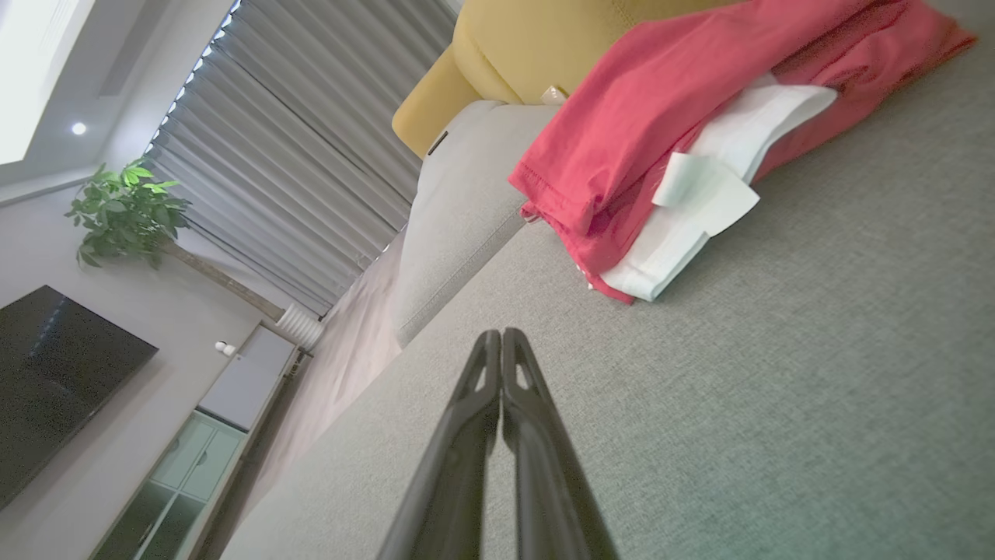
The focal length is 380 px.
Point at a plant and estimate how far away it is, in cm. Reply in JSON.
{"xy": [127, 210], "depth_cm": 259.4}
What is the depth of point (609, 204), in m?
0.21
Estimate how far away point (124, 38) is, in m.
2.51
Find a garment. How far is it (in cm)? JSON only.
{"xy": [660, 133], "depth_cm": 19.0}
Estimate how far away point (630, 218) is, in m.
0.21
